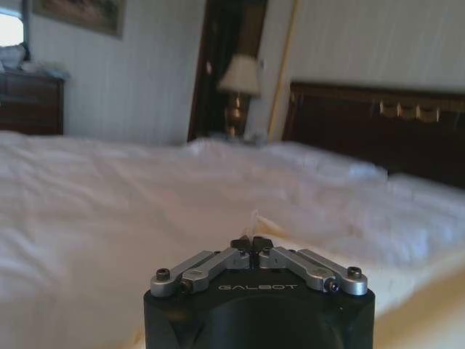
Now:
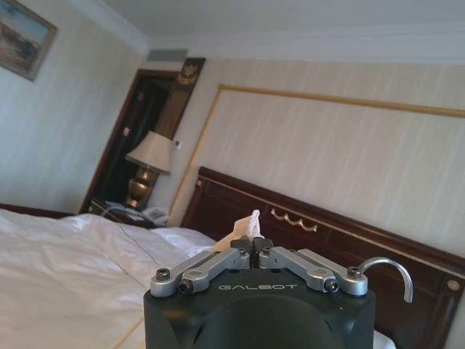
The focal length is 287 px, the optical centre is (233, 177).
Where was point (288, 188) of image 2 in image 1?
[397, 79]
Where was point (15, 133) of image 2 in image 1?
[120, 90]
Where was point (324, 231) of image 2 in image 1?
[451, 116]
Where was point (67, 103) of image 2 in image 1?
[152, 51]
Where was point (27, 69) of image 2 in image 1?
[114, 28]
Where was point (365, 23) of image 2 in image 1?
out of view
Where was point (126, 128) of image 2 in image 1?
[208, 62]
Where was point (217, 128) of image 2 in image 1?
[303, 34]
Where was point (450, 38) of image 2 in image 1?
out of view
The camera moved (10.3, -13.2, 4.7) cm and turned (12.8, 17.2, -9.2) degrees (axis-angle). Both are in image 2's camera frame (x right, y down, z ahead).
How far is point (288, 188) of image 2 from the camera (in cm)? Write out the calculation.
In image 1: (397, 79)
Lens distortion: small
With the camera's turn undone = (397, 79) rotated by (-12.8, -17.2, 9.2) degrees = (300, 170)
Disparity in y = 170 − 188 = -18 px
Pixels from centre = 170 − 177 = -7 px
Depth = (focal length × move down − pixels from centre × move ahead) ÷ disparity = (287 × (-13.2) − (-7) × 4.7) ÷ (-18) = (-3788.4 − (-32.9)) ÷ (-18) = -3755.5 ÷ (-18) = 208.6 cm
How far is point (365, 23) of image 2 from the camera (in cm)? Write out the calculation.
In image 1: out of view, so can't triangulate
Depth ≈ 202.4 cm
